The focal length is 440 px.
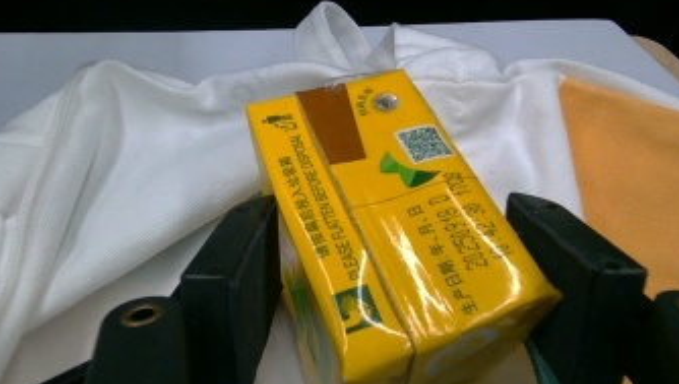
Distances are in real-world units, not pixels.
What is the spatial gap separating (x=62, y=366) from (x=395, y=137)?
0.127 metres

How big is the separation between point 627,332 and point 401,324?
0.035 metres

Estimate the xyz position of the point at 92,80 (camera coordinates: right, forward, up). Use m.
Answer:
(-0.089, 0.163, 0.040)

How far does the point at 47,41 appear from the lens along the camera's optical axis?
0.279m

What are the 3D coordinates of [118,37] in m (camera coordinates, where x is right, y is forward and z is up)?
(-0.142, 0.290, 0.100)

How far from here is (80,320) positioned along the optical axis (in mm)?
140

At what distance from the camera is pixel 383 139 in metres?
0.082

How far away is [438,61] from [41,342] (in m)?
0.153

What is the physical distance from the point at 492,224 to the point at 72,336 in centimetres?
13.3

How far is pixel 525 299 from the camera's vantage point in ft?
0.220

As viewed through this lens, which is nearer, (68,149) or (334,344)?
(334,344)

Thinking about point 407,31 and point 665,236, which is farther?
point 407,31

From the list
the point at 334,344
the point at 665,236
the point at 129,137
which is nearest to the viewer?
the point at 334,344

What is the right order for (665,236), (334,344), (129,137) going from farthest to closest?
(129,137), (665,236), (334,344)

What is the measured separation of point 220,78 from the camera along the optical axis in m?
0.168

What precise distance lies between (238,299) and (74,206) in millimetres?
102

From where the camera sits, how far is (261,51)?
0.297m

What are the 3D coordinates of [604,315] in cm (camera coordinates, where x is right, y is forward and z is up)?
(4.1, 6.5, -1.9)

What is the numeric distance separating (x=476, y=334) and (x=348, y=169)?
0.112 ft

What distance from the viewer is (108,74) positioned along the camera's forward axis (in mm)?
168

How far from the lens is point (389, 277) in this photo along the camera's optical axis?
0.068 m

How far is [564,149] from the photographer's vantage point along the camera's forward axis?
0.141 meters

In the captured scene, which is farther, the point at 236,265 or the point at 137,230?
the point at 137,230
